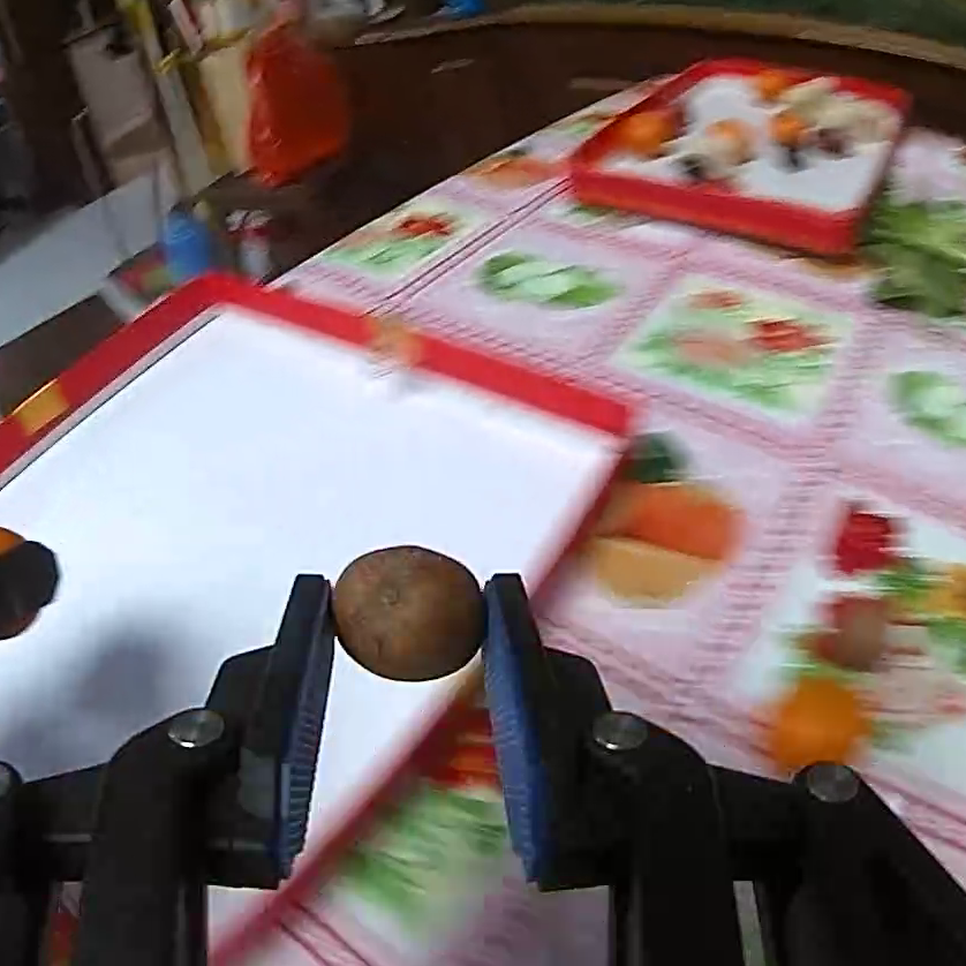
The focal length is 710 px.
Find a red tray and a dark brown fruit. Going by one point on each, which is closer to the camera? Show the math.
Red tray: at (810, 228), depth ≈ 32.2 cm
Dark brown fruit: at (407, 608), depth ≈ 11.1 cm
Depths: 11.1 < 32.2
Closer: dark brown fruit
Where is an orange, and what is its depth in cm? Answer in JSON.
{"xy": [816, 723], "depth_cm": 14.6}
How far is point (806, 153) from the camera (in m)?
0.415
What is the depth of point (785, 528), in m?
0.216
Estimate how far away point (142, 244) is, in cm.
254.0
